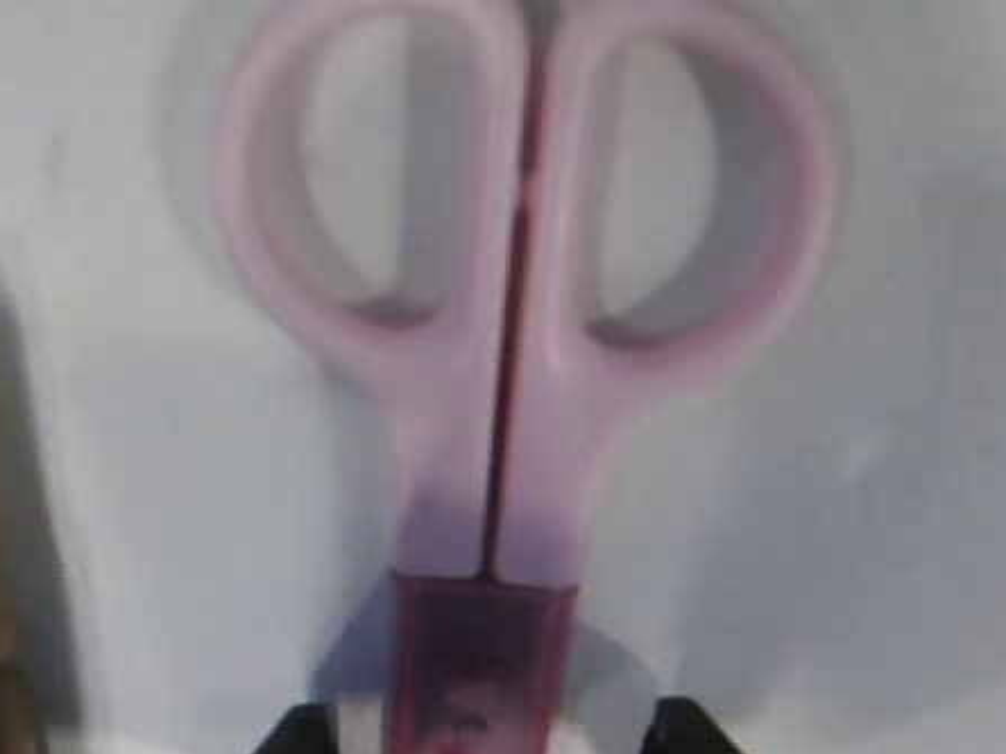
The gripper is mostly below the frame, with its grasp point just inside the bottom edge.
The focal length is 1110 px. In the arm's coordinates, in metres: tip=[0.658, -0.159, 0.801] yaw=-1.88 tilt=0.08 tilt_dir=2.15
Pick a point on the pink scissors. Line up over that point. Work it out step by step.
Pink scissors: at (499, 453)
Going straight down, the gripper lands at: (481, 734)
Gap right in the image ≈ 0.001 m
Gap up in the image ≈ 0.033 m
Image right, in the arm's axes = (cos(yaw), sin(yaw)) = (cos(-1.88), sin(-1.88)) = (-0.304, -0.953)
Image up, in the arm's axes = (-sin(yaw), cos(yaw)) = (0.953, -0.304)
Move = gap right × image right + gap up × image up = 0.001 × (-0.304, -0.953) + 0.033 × (0.953, -0.304) = (0.031, -0.011) m
New position = tip + move = (0.658, -0.159) + (0.031, -0.011) = (0.689, -0.170) m
Distance to move = √(0.031² + (-0.011)²) = 0.033 m
Already lined up (within 0.02 m)? 0.033 ≥ 0.02, so no
